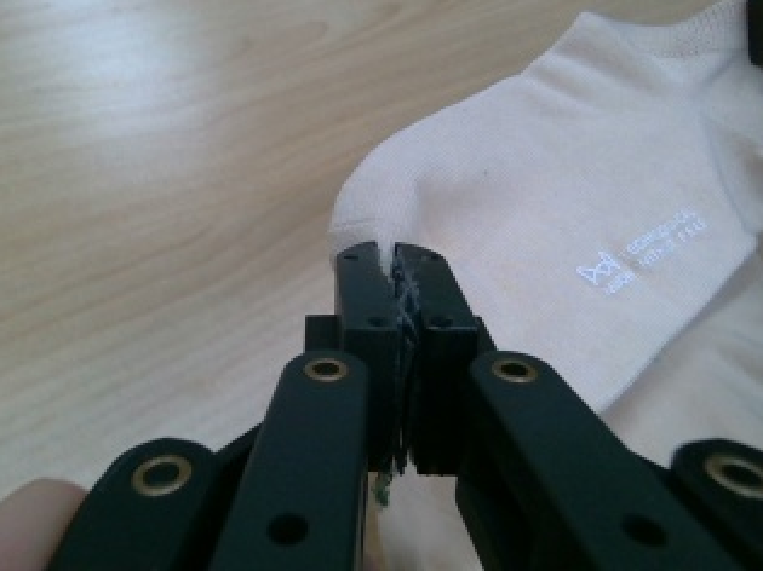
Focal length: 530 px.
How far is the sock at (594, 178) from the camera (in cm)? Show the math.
True size ≈ 7.8 cm
Endpoints: (497, 85), (716, 294)
Size in the image = √((716 − 497)² + (294 − 85)²) = 303 px
Depth = focal length × true size ÷ size in the image = 530 × 7.8 ÷ 303 = 13.6 cm
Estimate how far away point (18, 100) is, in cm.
20.8
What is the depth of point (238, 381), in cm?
16.0
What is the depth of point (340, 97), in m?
0.238
